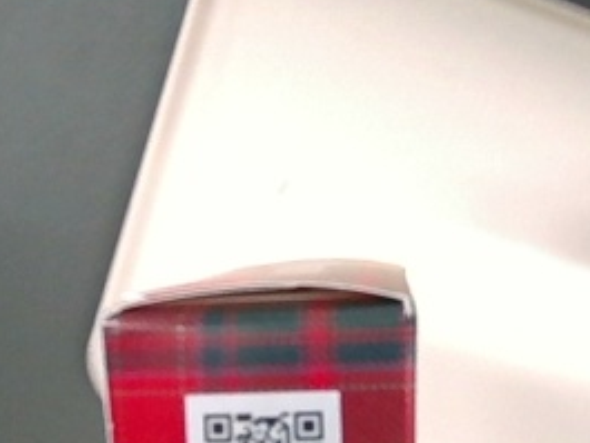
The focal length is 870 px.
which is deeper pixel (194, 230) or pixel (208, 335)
Pixel (194, 230)
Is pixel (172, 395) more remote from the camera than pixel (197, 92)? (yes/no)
No
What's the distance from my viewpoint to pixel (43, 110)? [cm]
44.6 cm
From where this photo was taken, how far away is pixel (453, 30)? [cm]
44.4 cm
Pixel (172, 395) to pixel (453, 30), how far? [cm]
37.3 cm
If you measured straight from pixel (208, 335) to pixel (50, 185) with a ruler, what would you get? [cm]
36.7 cm
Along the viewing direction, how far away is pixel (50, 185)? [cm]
44.9 cm
